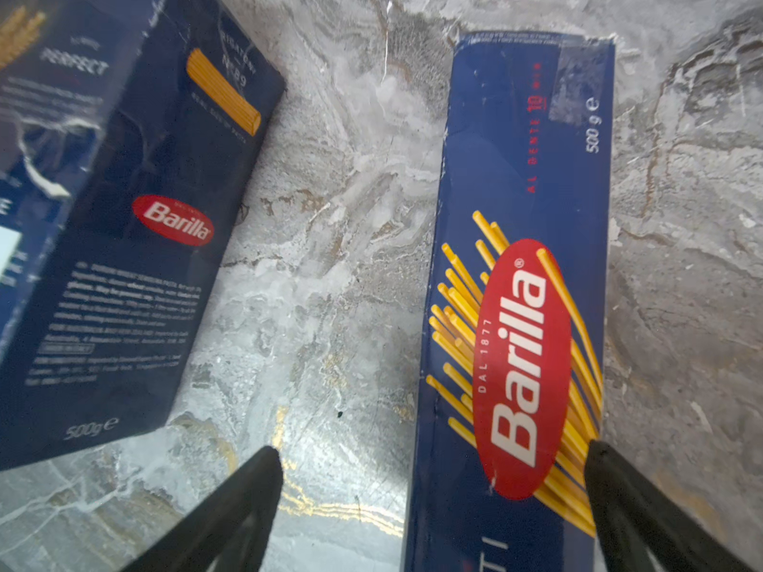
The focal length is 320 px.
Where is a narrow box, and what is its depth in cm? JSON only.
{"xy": [524, 199], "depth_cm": 12.3}
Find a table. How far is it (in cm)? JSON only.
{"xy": [736, 249], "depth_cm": 14.6}
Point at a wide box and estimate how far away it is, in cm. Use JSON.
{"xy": [118, 222], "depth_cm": 12.3}
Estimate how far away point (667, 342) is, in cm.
14.4
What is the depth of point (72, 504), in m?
0.167
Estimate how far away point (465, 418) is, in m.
0.112
